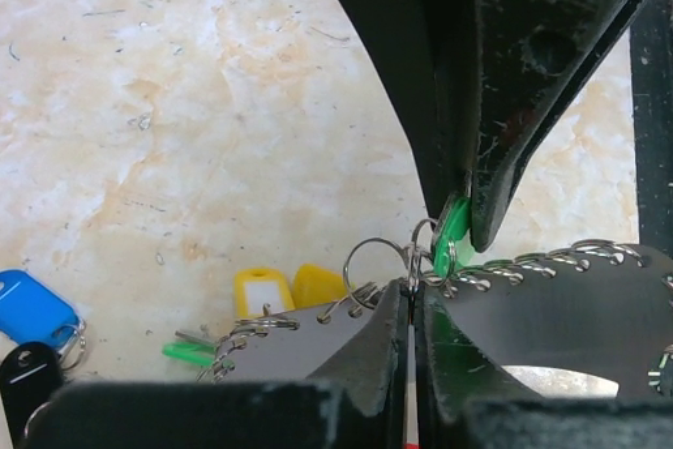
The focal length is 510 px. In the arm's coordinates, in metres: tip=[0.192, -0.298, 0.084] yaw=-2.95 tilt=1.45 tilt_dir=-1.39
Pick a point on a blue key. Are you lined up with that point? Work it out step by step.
Blue key: at (22, 308)
Where the gripper would land if lowered vertically: (414, 296)
Offset right in the picture ≈ -0.162 m
Offset up in the picture ≈ 0.021 m (measured in the arm's xy plane; from this camera angle, the point appears below the landing spot)
Picture right, in the arm's axes = (cos(yaw), sin(yaw)) = (cos(-2.95), sin(-2.95)) = (-0.982, -0.190)
Picture up, in the arm's axes = (-sin(yaw), cos(yaw)) = (0.190, -0.982)
Move = offset right × picture right + offset up × picture up = -0.162 × (-0.982, -0.190) + 0.021 × (0.190, -0.982) = (0.163, 0.010) m
Target = tip + move = (0.192, -0.298) + (0.163, 0.010) = (0.355, -0.288) m
Length of the move = √(0.163² + 0.010²) = 0.163 m
Lined up (within 0.02 m)? 0.163 ≥ 0.02, so no
